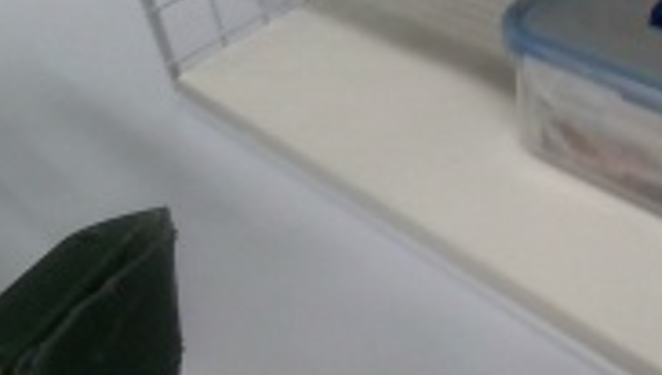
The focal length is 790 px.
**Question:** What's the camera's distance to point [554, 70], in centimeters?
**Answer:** 24 cm.

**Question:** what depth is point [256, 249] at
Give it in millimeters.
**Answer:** 287 mm.

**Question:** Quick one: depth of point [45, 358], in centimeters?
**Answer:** 7 cm.

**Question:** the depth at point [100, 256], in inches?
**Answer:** 3 in.

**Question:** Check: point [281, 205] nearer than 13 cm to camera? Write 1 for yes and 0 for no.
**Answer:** 0

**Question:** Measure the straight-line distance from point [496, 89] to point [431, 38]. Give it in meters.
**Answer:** 0.05 m.

